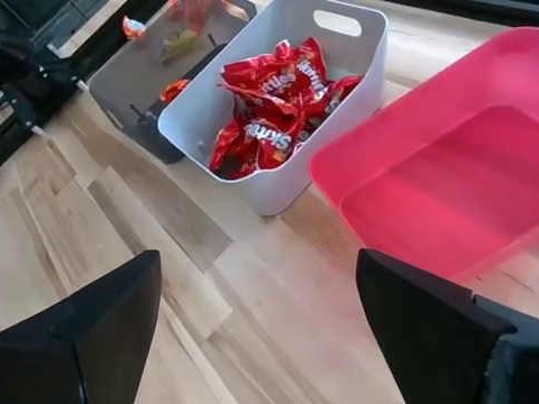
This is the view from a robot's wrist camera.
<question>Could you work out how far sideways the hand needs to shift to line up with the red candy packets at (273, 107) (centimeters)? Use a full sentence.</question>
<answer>Compared with the fingertips, the red candy packets at (273, 107) sit off to the side by 2.9 centimetres to the right.</answer>
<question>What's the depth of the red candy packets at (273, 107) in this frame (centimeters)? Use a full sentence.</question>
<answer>The distance between the lens and the red candy packets at (273, 107) is 33.0 centimetres.</answer>
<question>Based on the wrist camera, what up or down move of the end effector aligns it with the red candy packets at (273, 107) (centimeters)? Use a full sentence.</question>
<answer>According to the wrist camera, the red candy packets at (273, 107) sit relative to the claw's center line at 2.0 centimetres up.</answer>
